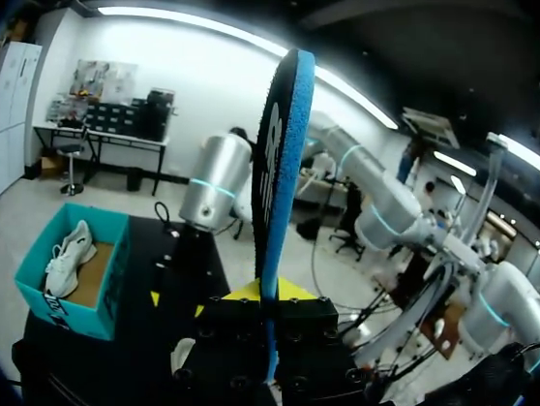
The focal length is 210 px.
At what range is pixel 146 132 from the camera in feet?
7.054

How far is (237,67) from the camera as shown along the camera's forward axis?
2546mm

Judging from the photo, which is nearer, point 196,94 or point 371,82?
point 196,94

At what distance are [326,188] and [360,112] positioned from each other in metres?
1.817

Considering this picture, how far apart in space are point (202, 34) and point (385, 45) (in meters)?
2.753

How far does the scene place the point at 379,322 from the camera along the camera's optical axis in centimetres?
181.4

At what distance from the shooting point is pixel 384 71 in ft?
9.273

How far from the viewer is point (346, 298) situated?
1.998 meters

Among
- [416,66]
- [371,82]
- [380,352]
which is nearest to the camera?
[380,352]

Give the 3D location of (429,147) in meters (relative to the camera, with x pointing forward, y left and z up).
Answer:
(3.564, -3.698, 1.272)

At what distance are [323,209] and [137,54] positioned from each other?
14.140 feet

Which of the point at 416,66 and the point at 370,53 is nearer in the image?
the point at 416,66

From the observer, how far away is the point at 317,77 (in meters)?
3.067

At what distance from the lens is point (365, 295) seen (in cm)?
214.8

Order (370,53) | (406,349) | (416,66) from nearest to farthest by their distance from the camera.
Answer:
(406,349)
(416,66)
(370,53)

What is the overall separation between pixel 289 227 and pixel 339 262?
0.928 meters

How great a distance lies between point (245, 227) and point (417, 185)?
444.4 cm

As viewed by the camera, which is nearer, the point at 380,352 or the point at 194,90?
the point at 380,352

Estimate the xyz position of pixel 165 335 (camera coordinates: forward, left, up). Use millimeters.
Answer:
(422, 289, -366)

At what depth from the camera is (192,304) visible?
36.1 centimetres

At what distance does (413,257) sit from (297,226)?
7.289 ft

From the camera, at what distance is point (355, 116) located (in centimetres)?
374.3

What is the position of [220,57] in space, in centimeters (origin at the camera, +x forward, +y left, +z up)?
(238.2, 73.4, 212.3)
